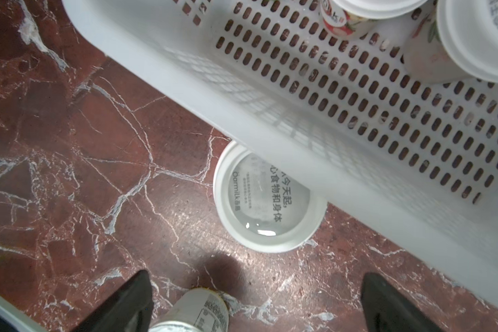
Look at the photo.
Tell me the distance from the camera to the tipped jar at column 189, row 322. Tell me briefly.
Approximately 17.0 centimetres.
does the gripper need to shift right to line up with the tipped jar at column 189, row 322
Answer yes or no.
No
Looking through the wrist camera, do I go up or down to face the tipped jar at column 189, row 322 head-on? Answer in a sentence.
It's down.
